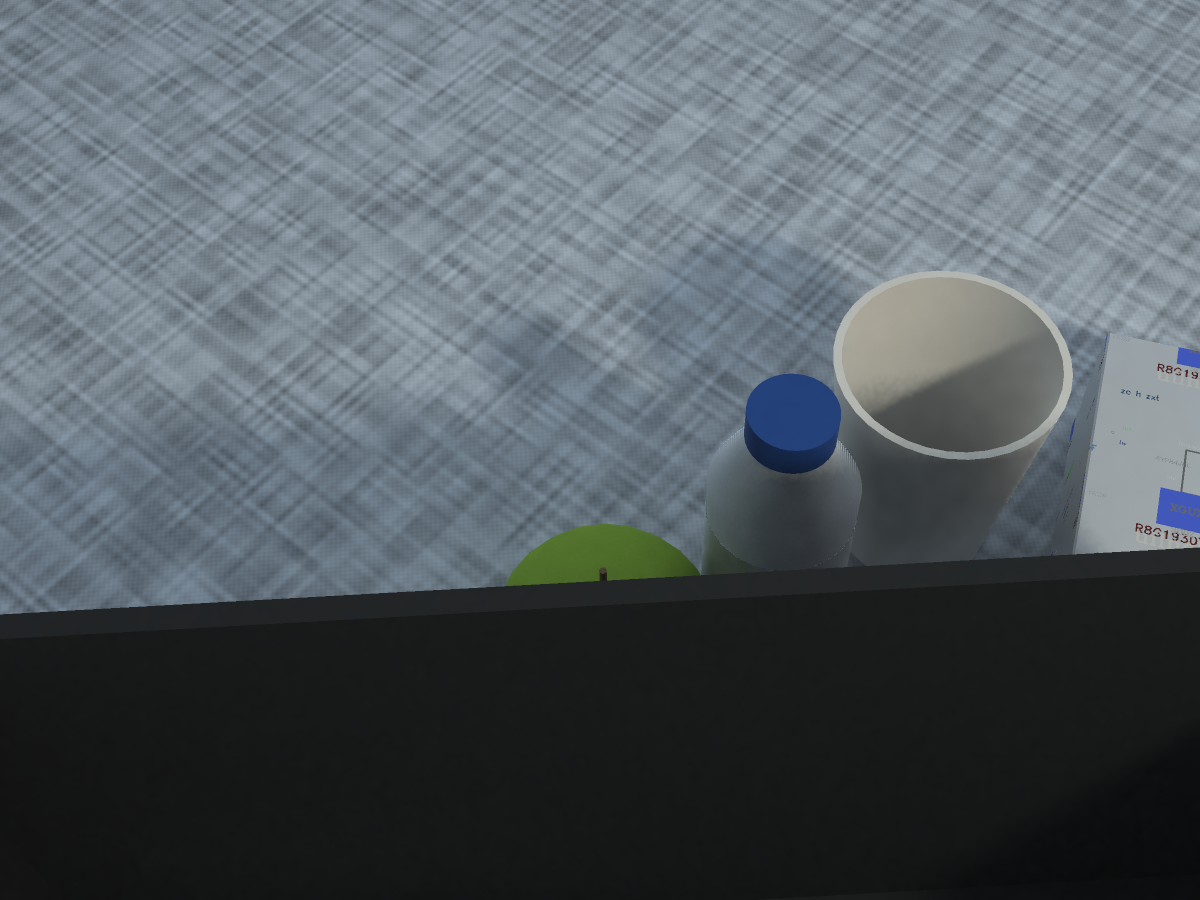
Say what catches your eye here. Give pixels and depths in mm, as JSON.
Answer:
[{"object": "bottle", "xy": [782, 484], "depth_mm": 517}]

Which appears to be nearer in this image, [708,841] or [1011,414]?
[708,841]

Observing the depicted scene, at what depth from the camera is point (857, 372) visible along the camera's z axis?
1.962 ft

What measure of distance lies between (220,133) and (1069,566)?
0.525 metres

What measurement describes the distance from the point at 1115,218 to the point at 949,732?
366mm

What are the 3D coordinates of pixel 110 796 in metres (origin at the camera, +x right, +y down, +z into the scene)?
(-0.138, 0.098, 0.456)

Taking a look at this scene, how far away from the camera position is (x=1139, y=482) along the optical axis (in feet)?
1.895

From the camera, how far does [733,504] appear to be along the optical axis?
0.530 m

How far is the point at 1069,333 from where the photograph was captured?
27.45 inches

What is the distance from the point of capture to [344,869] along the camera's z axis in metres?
0.513

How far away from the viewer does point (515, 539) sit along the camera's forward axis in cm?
64.5

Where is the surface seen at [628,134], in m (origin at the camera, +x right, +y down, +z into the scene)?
(0.014, -0.151, 0.771)

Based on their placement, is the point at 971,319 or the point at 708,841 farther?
the point at 971,319

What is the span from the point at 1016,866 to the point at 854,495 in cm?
13.7

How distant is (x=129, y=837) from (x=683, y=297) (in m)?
0.345

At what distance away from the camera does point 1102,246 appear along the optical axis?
724 mm

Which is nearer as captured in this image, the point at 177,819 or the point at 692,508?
the point at 177,819

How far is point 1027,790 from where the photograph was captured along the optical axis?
0.487 m
